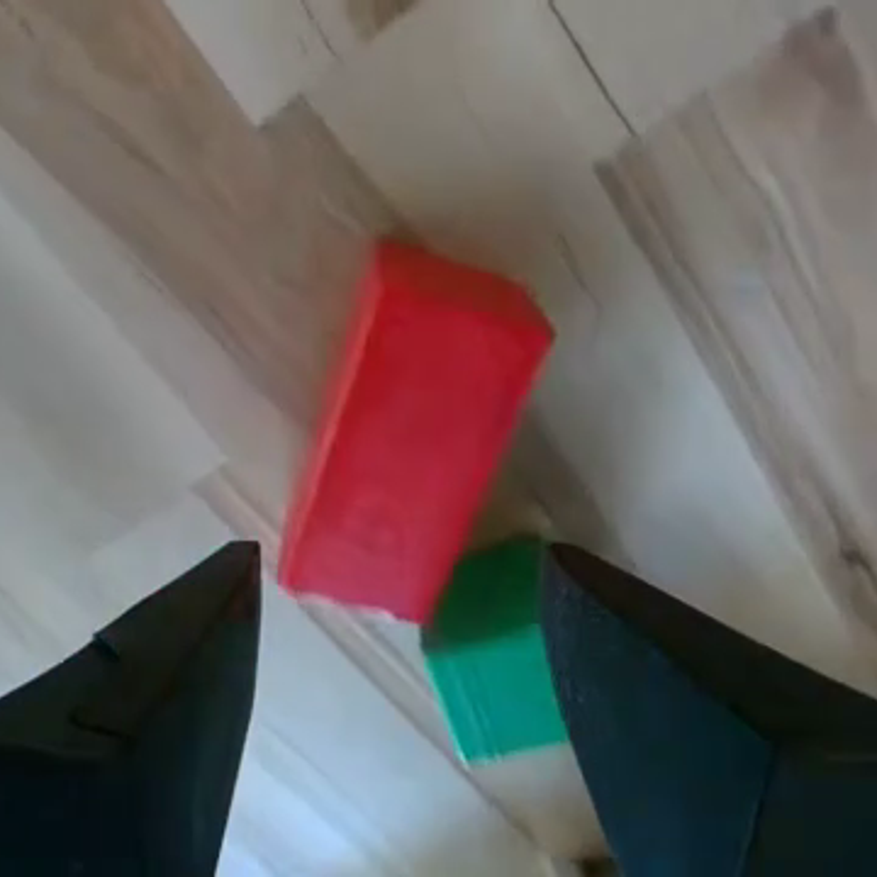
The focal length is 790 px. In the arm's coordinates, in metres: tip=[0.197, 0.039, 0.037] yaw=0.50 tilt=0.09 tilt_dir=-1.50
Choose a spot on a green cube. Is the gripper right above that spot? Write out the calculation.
Green cube: pixel (486, 649)
Going straight down, the gripper lands at: (408, 495)
Offset right in the picture: about 0.016 m
Offset up in the picture: about -0.034 m
Picture right, in the arm's axes = (cos(yaw), sin(yaw)) = (cos(0.50), sin(0.50)) = (0.878, 0.479)
Picture up, in the arm's axes = (-sin(yaw), cos(yaw)) = (-0.479, 0.878)
Move = offset right * picture right + offset up * picture up = 0.016 * (0.878, 0.479) + (-0.034) * (-0.479, 0.878) = (0.030, -0.022) m
New position = tip + move = (0.197, 0.039) + (0.030, -0.022) = (0.227, 0.017) m
Length of the move = sqrt(0.030^2 + (-0.022)^2) = 0.037 m
Lined up (within 0.02 m)? 0.037 >= 0.02, so no
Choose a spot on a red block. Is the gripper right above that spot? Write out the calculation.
Red block: pixel (451, 332)
Going straight down, the gripper lands at: (408, 495)
Offset right in the picture: about 0.006 m
Offset up in the picture: about 0.028 m
Picture right, in the arm's axes = (cos(yaw), sin(yaw)) = (cos(0.50), sin(0.50)) = (0.878, 0.479)
Picture up, in the arm's axes = (-sin(yaw), cos(yaw)) = (-0.479, 0.878)
Move = offset right * picture right + offset up * picture up = 0.006 * (0.878, 0.479) + 0.028 * (-0.479, 0.878) = (-0.008, 0.027) m
New position = tip + move = (0.197, 0.039) + (-0.008, 0.027) = (0.189, 0.066) m
Length of the move = sqrt((-0.008)^2 + 0.027^2) = 0.028 m
Lined up (within 0.02 m)? 0.028 >= 0.02, so no
